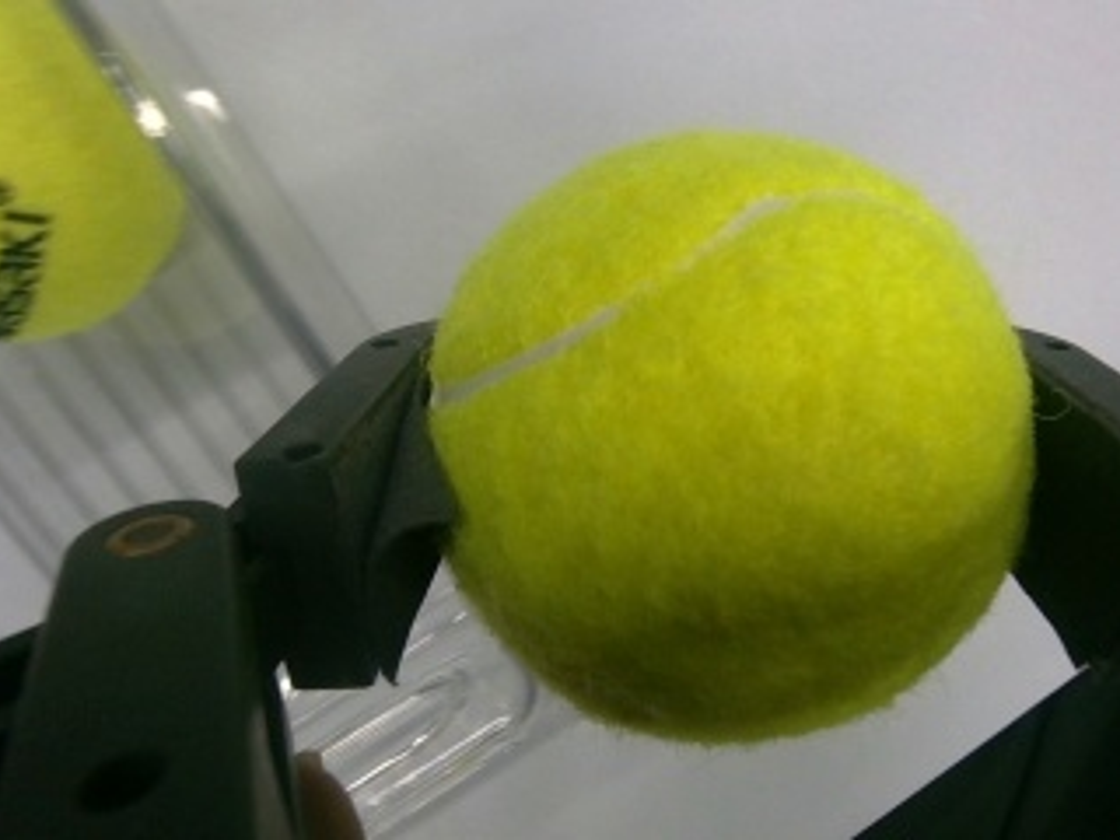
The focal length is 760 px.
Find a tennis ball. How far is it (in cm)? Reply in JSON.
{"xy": [729, 411], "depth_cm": 5.6}
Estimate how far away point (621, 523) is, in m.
0.06
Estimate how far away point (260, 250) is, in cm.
18.0
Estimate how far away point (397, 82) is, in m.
0.18
